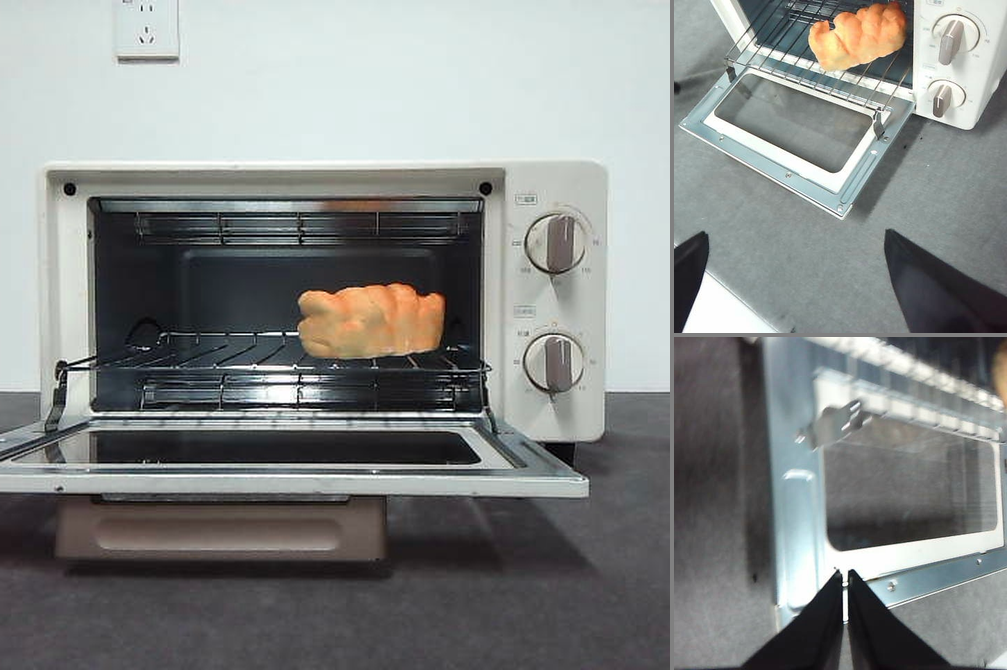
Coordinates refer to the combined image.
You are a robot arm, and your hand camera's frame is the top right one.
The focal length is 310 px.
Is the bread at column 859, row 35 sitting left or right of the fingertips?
right
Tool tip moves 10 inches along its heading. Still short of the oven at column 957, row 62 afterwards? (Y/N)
N
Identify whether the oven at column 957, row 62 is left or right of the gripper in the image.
right
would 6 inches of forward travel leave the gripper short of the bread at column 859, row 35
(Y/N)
Y
